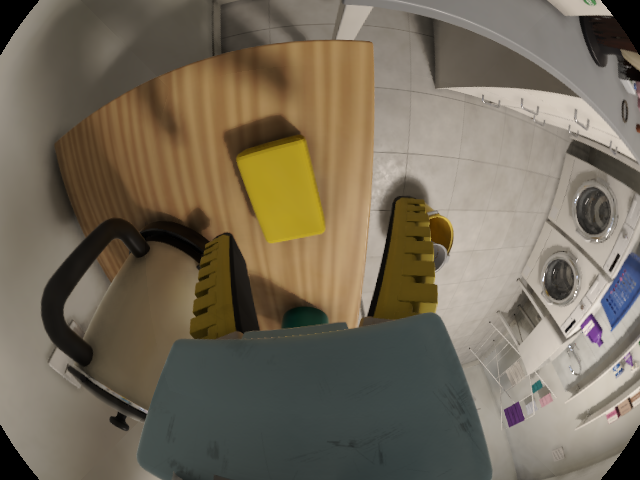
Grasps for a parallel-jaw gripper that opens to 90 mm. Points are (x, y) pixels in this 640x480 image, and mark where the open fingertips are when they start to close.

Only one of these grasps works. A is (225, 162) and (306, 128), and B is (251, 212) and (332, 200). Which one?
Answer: B

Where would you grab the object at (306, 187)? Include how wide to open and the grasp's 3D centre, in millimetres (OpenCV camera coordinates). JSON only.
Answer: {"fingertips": [[246, 197], [327, 178]], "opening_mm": 87, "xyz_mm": [-35, -53, 220]}

